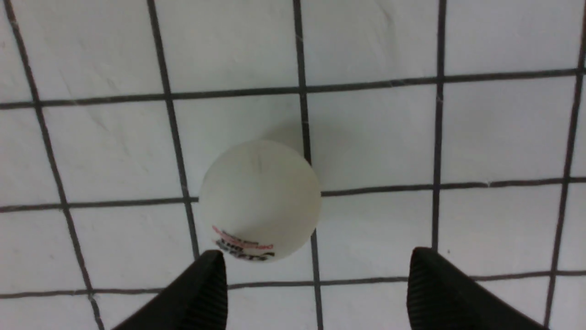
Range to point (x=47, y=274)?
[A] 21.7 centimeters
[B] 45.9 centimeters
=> A
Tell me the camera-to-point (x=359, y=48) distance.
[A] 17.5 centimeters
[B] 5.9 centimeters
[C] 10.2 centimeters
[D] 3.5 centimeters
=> A
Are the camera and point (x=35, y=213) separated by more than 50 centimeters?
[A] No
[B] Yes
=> A
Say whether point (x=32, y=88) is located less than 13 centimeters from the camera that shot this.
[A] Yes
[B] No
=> B
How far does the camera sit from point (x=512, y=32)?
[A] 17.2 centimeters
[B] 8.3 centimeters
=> A
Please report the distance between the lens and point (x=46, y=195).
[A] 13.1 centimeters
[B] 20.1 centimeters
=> B
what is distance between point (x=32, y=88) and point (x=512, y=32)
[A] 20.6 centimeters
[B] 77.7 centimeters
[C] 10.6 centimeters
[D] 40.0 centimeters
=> A
